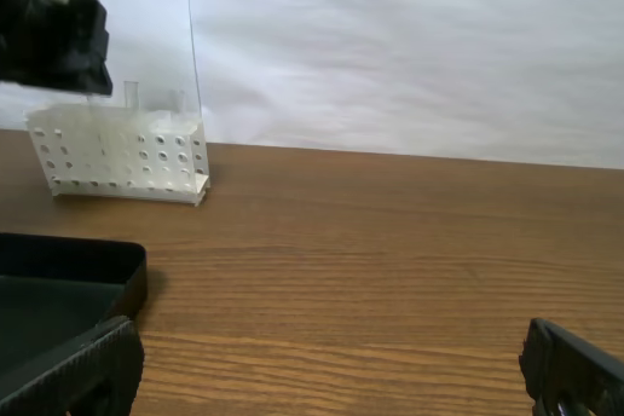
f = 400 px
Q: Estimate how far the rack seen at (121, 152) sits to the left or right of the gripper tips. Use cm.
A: 25.5 cm left
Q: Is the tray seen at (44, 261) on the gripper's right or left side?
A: Left
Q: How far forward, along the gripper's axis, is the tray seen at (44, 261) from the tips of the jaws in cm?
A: 17.4 cm
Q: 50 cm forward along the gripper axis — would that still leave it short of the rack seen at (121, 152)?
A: No
